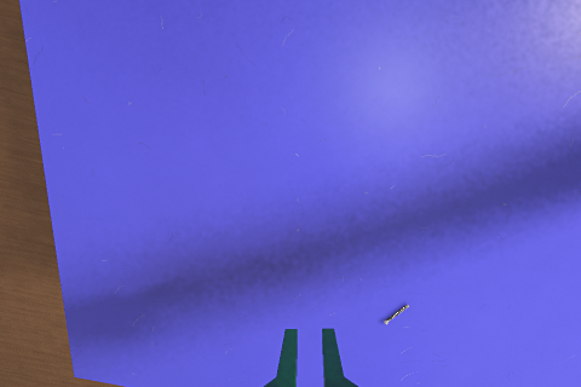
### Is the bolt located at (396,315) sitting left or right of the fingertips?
right

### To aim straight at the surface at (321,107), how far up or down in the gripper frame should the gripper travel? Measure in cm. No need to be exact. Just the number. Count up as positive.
9

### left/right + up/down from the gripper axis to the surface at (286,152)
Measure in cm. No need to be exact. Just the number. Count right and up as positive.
-1, 6

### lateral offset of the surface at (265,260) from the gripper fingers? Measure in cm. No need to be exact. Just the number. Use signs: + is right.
-3

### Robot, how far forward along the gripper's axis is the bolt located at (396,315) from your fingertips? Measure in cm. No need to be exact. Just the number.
9

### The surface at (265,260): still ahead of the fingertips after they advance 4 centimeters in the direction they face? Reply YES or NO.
YES

